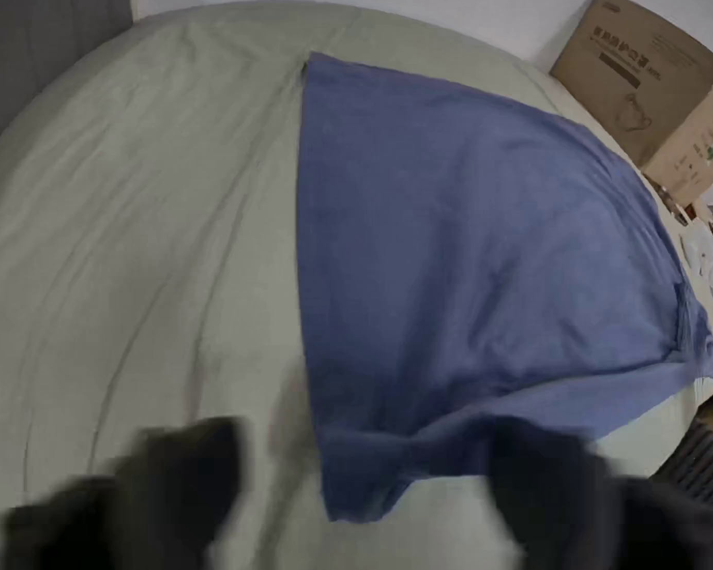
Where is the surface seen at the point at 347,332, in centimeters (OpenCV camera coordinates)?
(-0.5, 2.5, 15.1)

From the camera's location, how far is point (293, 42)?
13.66 inches

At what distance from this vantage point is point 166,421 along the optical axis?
0.112 m

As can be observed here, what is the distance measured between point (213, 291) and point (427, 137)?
23.0 cm

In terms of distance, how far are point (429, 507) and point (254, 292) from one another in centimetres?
14.6

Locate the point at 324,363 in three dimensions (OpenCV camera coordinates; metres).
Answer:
(-0.016, 0.039, 0.142)

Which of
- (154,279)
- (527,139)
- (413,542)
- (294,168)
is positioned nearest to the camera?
(413,542)

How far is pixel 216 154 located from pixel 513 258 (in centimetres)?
23.8

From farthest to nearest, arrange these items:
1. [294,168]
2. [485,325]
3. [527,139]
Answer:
[527,139], [294,168], [485,325]

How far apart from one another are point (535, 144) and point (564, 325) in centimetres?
27.5

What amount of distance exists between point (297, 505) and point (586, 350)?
222 mm

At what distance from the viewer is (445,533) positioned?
0.361 ft

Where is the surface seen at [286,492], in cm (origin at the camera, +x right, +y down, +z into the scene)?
(-3.3, 9.4, 10.9)

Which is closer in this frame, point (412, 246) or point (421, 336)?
point (421, 336)

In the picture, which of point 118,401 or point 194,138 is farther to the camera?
point 194,138

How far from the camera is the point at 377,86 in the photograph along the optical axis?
0.965 ft

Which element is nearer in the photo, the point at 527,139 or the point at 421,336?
the point at 421,336

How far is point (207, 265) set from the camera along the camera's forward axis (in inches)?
6.02

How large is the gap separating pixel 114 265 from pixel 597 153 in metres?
0.647

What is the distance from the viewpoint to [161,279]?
144 millimetres

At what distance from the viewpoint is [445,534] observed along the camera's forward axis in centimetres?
11.0

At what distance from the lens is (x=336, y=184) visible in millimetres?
199

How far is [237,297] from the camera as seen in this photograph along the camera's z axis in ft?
0.486
